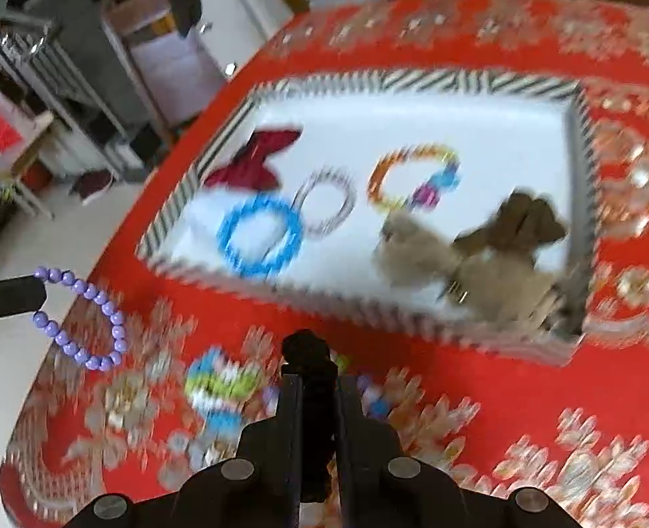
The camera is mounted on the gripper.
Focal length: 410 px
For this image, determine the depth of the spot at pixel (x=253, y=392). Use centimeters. 24.8
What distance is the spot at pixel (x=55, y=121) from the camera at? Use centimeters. 195.8
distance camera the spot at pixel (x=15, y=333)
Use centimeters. 165.0
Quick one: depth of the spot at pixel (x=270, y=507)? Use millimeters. 66
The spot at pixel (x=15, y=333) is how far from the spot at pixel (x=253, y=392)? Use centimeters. 208.9
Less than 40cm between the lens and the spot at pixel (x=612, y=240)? Yes.
